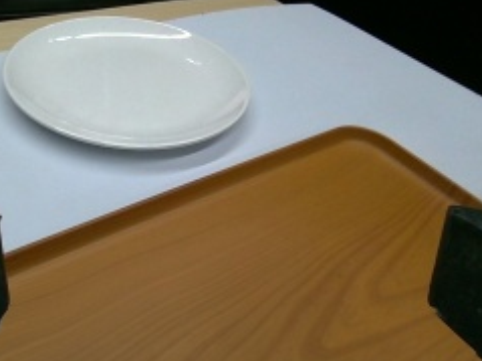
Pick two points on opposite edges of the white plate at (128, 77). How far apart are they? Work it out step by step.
Real span ~ 19.8 cm
Edge pixels: (5, 83), (249, 83)
Span in pixels = 249 - 5 = 244 px
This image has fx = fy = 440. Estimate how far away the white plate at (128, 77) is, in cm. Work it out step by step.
Depth = focal length * real span / span in pixels = 440 * 19.8 / 244 = 35.7 cm
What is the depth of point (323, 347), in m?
0.229
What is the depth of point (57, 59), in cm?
37.5
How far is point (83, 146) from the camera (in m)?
0.317
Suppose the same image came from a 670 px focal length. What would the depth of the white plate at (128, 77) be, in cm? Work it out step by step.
Depth = focal length * real span / span in pixels = 670 * 19.8 / 244 = 54.4 cm
